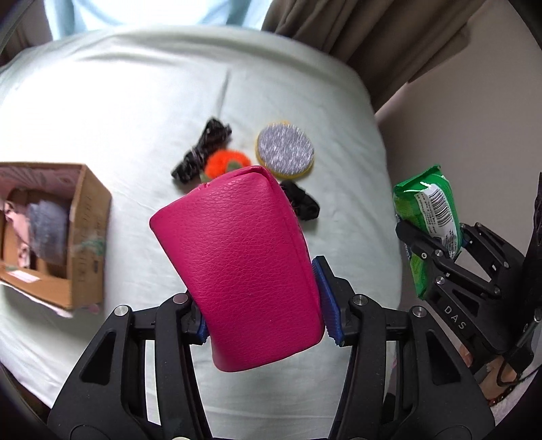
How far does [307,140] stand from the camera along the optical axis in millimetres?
387

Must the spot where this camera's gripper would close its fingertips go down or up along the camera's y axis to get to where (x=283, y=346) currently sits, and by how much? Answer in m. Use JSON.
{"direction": "down", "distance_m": 0.026}

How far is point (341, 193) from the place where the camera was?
38.9 cm

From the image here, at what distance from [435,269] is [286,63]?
54.4cm

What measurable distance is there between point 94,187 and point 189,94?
267mm

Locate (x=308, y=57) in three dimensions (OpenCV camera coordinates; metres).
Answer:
(0.107, -0.433, 0.465)

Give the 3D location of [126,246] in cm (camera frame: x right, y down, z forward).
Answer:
(-20.4, 5.2, 24.0)

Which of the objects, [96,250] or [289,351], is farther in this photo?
[96,250]

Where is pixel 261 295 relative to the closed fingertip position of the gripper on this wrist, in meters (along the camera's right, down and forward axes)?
(-0.003, 0.001, -0.050)

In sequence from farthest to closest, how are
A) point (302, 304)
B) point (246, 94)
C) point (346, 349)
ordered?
1. point (246, 94)
2. point (346, 349)
3. point (302, 304)

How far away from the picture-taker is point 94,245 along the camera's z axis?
0.192m

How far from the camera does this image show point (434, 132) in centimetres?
42.8

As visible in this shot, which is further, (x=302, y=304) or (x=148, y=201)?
(x=148, y=201)

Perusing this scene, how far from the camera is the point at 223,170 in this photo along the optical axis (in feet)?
0.885

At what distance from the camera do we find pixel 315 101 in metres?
0.450

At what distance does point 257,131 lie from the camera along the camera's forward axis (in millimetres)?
370

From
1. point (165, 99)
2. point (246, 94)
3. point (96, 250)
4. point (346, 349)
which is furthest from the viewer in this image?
point (246, 94)

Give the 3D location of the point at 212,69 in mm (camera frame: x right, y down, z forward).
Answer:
(-134, -324, 384)

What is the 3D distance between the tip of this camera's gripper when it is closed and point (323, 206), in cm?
25.6

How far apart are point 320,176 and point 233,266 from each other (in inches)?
13.18

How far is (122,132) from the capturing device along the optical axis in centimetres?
28.3

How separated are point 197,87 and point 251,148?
0.621 ft

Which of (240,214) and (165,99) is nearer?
(240,214)

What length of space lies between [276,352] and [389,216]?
43.6 centimetres

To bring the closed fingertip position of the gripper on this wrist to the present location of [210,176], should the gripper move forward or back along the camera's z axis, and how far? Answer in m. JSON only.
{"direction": "forward", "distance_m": 0.137}

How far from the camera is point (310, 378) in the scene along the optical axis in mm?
257

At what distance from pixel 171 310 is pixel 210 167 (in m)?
0.225
